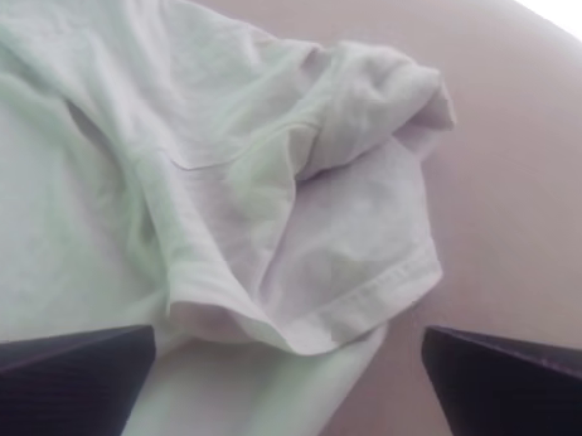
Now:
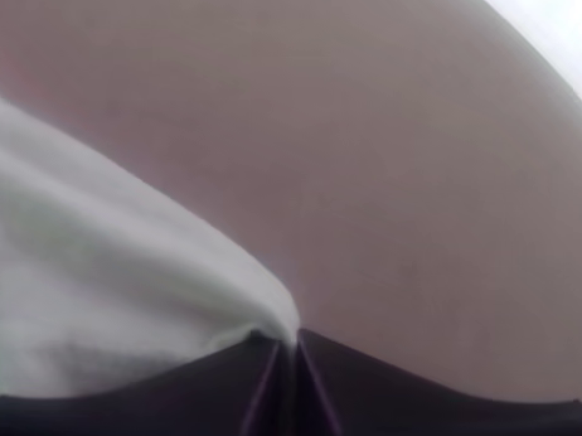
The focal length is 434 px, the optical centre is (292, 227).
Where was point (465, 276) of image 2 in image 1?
[530, 97]
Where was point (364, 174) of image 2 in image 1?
[467, 59]
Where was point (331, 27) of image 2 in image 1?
[429, 6]
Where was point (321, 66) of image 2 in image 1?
[431, 21]
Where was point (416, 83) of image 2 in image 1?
[476, 26]
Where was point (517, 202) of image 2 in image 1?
[543, 69]
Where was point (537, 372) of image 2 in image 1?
out of view
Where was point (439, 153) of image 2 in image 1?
[497, 51]
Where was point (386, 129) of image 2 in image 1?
[469, 42]
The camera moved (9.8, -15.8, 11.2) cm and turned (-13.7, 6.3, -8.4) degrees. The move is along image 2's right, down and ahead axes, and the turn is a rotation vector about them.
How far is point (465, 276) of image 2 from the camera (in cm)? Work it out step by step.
Match in image 1: (530, 97)
Lens distortion: too large to triangulate
Depth ≈ 15.9 cm
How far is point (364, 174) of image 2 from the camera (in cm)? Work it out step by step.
Match in image 1: (467, 59)
Lens distortion: too large to triangulate
Depth ≈ 16.0 cm
